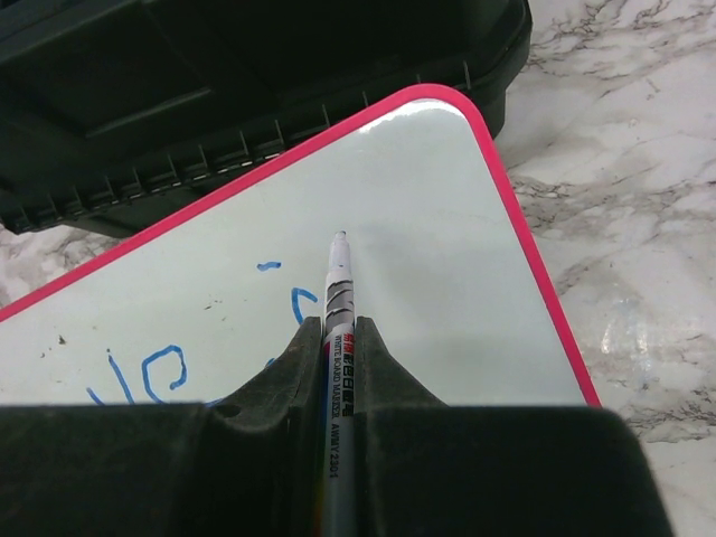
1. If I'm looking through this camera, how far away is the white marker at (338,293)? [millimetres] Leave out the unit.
148
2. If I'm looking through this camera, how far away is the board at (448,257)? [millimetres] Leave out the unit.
195
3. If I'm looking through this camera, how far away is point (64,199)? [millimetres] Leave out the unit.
319
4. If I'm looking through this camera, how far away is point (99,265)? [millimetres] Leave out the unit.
217
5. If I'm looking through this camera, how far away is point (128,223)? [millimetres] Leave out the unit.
406
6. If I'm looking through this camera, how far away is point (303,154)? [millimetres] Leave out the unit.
192
